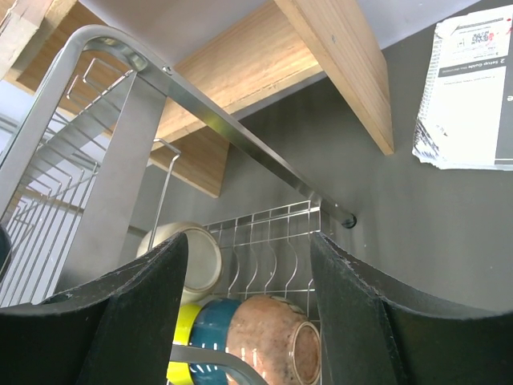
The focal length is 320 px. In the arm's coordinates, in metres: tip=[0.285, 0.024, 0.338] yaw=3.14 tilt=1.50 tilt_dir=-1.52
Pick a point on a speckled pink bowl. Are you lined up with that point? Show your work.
Speckled pink bowl: at (271, 334)
Going straight down, the gripper lands at: (424, 337)
Offset right in the picture: about -0.115 m
Offset up in the picture: about -0.003 m
Picture right, in the arm's axes = (cos(yaw), sin(yaw)) = (cos(3.14), sin(3.14)) = (-1.000, 0.002)
Picture up, in the arm's axes = (-sin(yaw), cos(yaw)) = (-0.002, -1.000)
Move = offset right * picture right + offset up * picture up = -0.115 * (-1.000, 0.002) + (-0.003) * (-0.002, -1.000) = (0.115, 0.003) m
New position = tip + move = (0.285, 0.024) + (0.115, 0.003) = (0.400, 0.027) m
Length of the move = sqrt(0.115^2 + 0.003^2) = 0.115 m
Lined up (within 0.02 m)? 0.115 >= 0.02, so no
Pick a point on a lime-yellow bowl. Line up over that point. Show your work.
Lime-yellow bowl: at (189, 312)
Going straight down, the gripper lands at: (424, 337)
Offset right in the picture: about -0.284 m
Offset up in the picture: about 0.053 m
Picture right, in the arm's axes = (cos(yaw), sin(yaw)) = (cos(3.14), sin(3.14)) = (-1.000, 0.002)
Picture up, in the arm's axes = (-sin(yaw), cos(yaw)) = (-0.002, -1.000)
Move = offset right * picture right + offset up * picture up = -0.284 * (-1.000, 0.002) + 0.053 * (-0.002, -1.000) = (0.284, -0.054) m
New position = tip + move = (0.285, 0.024) + (0.284, -0.054) = (0.569, -0.030) m
Length of the move = sqrt(0.284^2 + (-0.054)^2) = 0.289 m
Lined up before moving (within 0.02 m)? 0.289 >= 0.02, so no
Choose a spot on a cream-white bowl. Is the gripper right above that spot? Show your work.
Cream-white bowl: at (205, 262)
Going straight down, the gripper lands at: (424, 337)
Offset right in the picture: about -0.279 m
Offset up in the picture: about 0.136 m
Picture right, in the arm's axes = (cos(yaw), sin(yaw)) = (cos(3.14), sin(3.14)) = (-1.000, 0.002)
Picture up, in the arm's axes = (-sin(yaw), cos(yaw)) = (-0.002, -1.000)
Move = offset right * picture right + offset up * picture up = -0.279 * (-1.000, 0.002) + 0.136 * (-0.002, -1.000) = (0.279, -0.137) m
New position = tip + move = (0.285, 0.024) + (0.279, -0.137) = (0.564, -0.113) m
Length of the move = sqrt(0.279^2 + (-0.137)^2) = 0.311 m
Lined up (within 0.02 m)? 0.311 >= 0.02, so no
